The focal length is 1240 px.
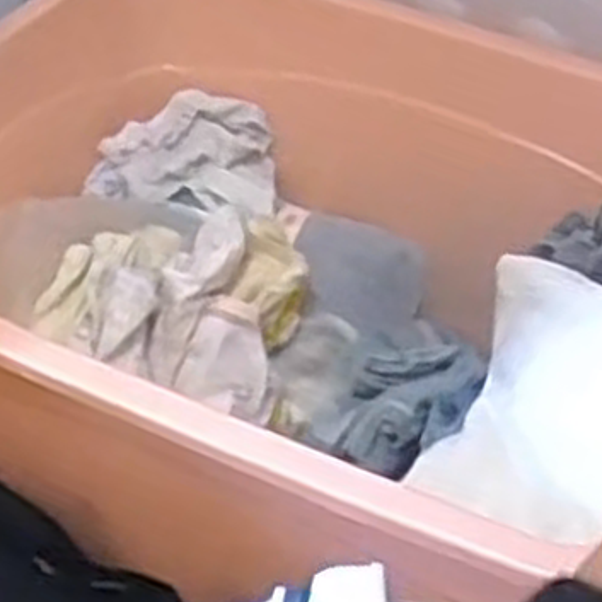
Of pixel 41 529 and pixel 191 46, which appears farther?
pixel 191 46

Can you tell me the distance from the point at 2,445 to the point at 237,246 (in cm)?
27.5

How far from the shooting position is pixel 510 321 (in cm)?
113.1

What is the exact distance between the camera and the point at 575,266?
1123mm

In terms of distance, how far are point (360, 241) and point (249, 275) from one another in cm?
15.5

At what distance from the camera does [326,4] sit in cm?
122.1

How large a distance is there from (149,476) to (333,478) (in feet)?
0.81

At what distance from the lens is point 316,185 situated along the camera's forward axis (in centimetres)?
139.9

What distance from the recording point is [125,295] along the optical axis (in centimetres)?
113.0

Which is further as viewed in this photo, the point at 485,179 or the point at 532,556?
the point at 485,179

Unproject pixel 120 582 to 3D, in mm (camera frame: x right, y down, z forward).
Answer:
(-154, 239, 1118)

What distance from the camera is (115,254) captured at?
1147 millimetres

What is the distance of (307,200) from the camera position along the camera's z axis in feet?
4.66

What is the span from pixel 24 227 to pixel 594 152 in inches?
21.64

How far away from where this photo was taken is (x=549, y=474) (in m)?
0.98

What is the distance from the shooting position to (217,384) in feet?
3.88

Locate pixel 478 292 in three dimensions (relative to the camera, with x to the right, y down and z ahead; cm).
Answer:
(20.1, -1.0, 140.8)

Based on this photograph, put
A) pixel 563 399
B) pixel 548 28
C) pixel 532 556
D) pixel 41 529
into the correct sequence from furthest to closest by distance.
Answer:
pixel 548 28 → pixel 41 529 → pixel 563 399 → pixel 532 556

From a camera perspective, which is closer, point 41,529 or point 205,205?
point 41,529

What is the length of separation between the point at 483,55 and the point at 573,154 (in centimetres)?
13.1

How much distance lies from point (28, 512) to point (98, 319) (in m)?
0.18

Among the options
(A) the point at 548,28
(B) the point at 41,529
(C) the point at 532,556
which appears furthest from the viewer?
(A) the point at 548,28

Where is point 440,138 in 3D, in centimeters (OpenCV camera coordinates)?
(14.5, -16.8, 127.5)
